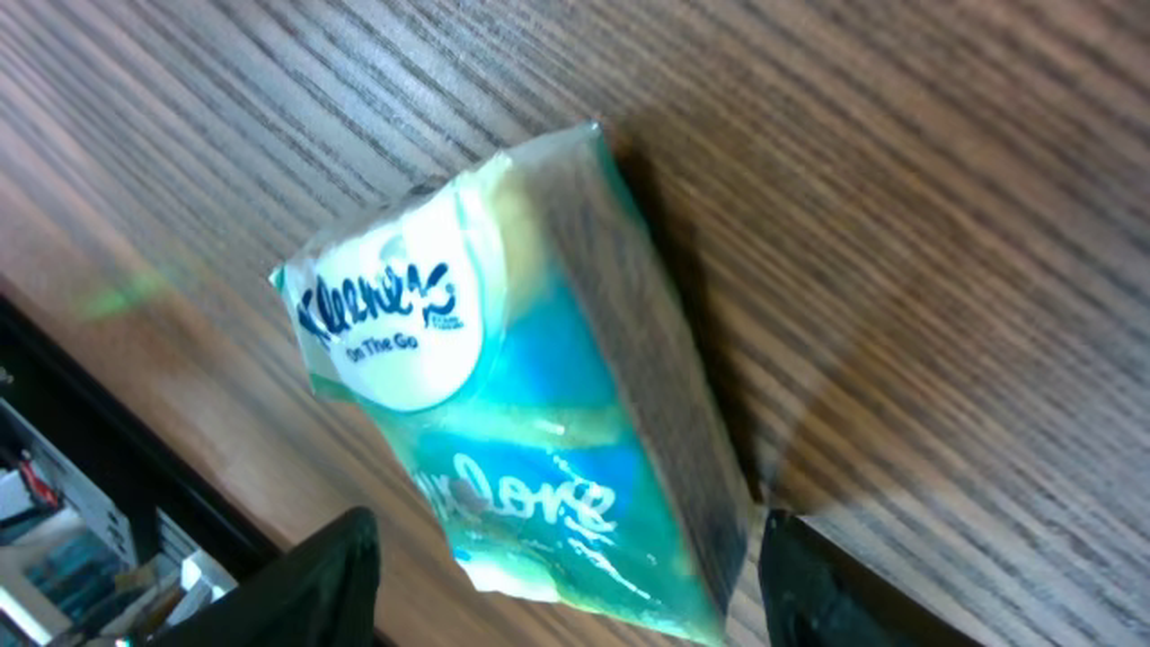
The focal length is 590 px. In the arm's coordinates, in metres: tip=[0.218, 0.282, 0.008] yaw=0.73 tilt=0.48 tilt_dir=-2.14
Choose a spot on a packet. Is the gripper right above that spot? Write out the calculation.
Packet: at (480, 302)
Going straight down, the gripper lands at: (568, 536)
Offset right in the image ≈ -0.005 m
Offset up in the image ≈ 0.049 m
Image right, in the arm's axes = (cos(yaw), sin(yaw)) = (cos(0.73), sin(0.73)) = (0.745, 0.667)
Image up, in the arm's axes = (-sin(yaw), cos(yaw)) = (-0.667, 0.745)
Move = offset right * image right + offset up * image up = -0.005 * (0.745, 0.667) + 0.049 * (-0.667, 0.745) = (-0.036, 0.033) m
Goal = tip + move = (0.218, 0.282) + (-0.036, 0.033) = (0.182, 0.315) m
Distance to move = sqrt((-0.036)^2 + 0.033^2) = 0.049 m
Lined up (within 0.02 m)? 0.049 >= 0.02, so no
